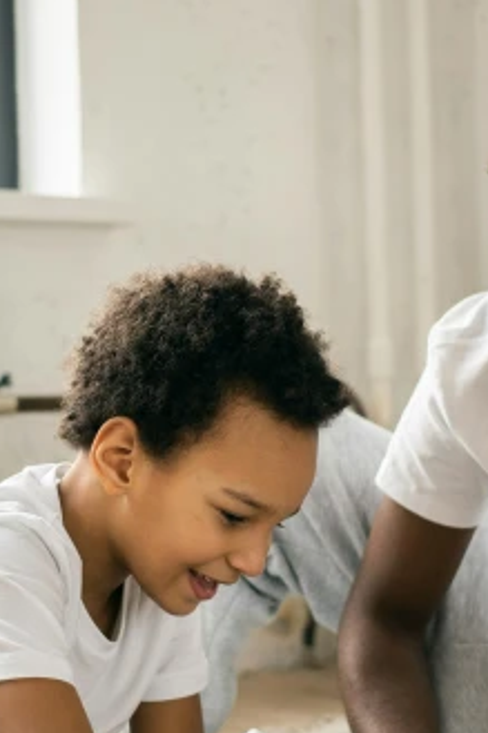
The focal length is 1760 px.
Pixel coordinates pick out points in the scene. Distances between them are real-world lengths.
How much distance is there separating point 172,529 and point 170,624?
0.18m

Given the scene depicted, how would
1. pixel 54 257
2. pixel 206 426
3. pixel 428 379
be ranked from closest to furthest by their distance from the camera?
pixel 206 426
pixel 428 379
pixel 54 257

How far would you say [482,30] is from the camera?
3.29 m

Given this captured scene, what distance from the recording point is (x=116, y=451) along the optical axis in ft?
4.24

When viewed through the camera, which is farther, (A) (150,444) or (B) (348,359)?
(B) (348,359)

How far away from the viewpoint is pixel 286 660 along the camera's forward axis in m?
3.12

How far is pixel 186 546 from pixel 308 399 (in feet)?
0.45

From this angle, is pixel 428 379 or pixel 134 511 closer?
pixel 134 511

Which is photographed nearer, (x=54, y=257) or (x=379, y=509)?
(x=379, y=509)

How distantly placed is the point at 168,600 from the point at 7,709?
0.17 metres

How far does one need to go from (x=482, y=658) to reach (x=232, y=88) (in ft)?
5.19

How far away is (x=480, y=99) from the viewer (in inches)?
130

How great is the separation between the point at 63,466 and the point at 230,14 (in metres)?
1.73

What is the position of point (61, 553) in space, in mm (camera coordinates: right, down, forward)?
(-134, 138, 1289)

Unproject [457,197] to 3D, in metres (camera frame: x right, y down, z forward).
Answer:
(0.40, -0.32, 3.30)

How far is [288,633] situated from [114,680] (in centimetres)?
177

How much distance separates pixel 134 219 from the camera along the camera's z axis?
2.91m

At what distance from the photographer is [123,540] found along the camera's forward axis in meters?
1.30

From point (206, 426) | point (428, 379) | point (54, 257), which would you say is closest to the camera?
point (206, 426)

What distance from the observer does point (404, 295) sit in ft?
10.6

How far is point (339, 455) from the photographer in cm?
184

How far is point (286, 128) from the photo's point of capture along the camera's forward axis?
3.12m

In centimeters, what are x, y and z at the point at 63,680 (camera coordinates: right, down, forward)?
(-12, 21, 119)
